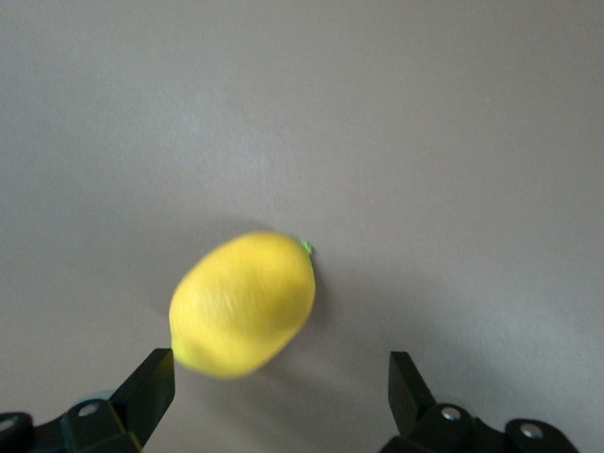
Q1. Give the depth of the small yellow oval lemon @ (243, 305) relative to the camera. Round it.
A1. 18 cm

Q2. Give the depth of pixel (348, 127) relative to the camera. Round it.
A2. 23 cm

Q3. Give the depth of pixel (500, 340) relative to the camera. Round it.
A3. 23 cm

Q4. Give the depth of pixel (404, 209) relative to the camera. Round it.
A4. 23 cm

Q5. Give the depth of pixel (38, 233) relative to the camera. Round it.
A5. 23 cm

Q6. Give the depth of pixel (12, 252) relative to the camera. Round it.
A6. 23 cm

